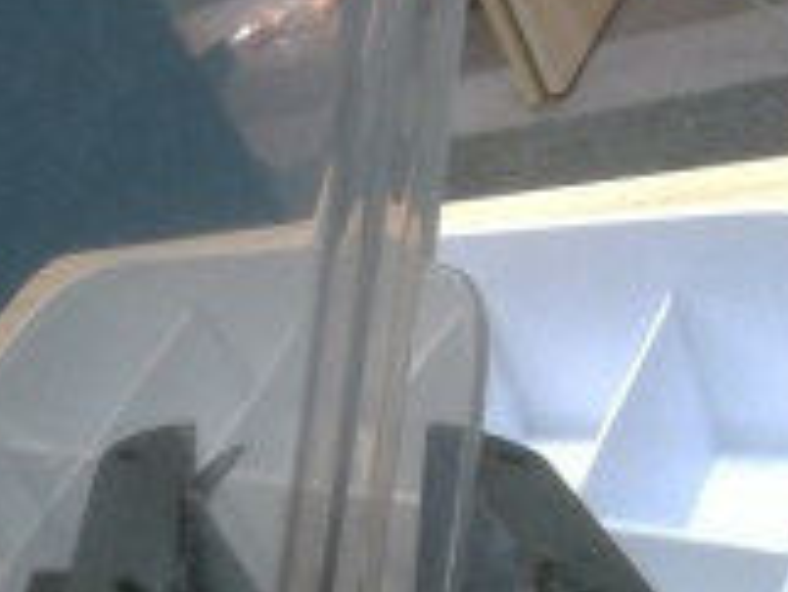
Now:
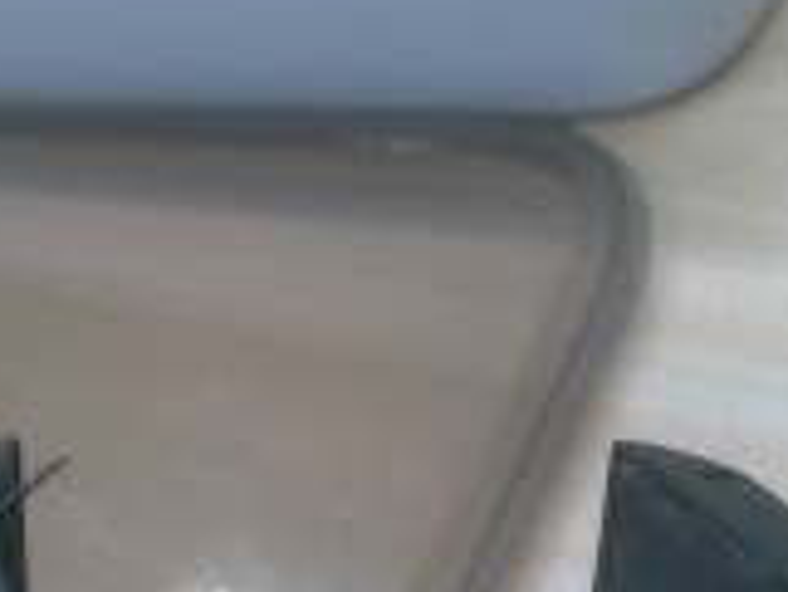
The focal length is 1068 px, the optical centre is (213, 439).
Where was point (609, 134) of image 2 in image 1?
out of view
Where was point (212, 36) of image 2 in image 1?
out of view
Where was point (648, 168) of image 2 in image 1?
out of view
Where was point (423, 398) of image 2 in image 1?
out of view
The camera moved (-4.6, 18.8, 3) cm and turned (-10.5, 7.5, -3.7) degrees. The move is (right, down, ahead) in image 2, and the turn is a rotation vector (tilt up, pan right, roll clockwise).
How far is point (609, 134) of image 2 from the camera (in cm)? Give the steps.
Same point in image 1: out of view, so can't triangulate
Depth by eye ≈ 19.8 cm
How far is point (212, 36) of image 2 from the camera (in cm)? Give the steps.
Same point in image 1: out of view, so can't triangulate
Depth by eye ≈ 23.2 cm
